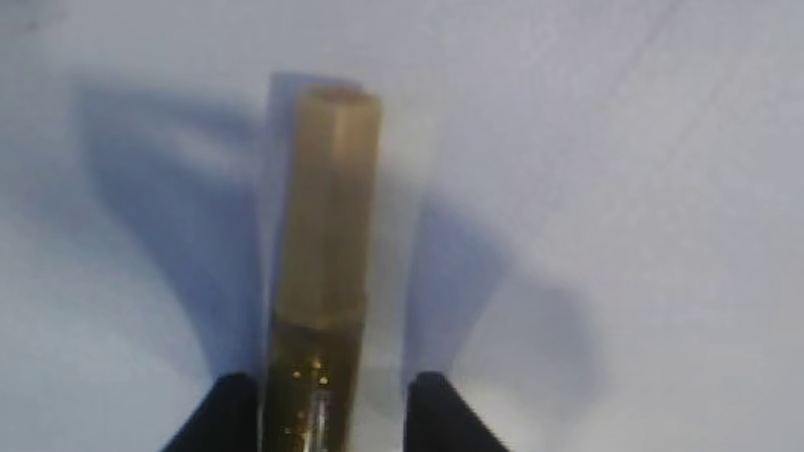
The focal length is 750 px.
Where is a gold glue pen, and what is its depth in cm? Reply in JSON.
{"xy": [319, 303], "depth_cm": 10.4}
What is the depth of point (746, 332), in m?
0.121
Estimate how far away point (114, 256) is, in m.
0.110
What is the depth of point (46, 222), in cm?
10.7
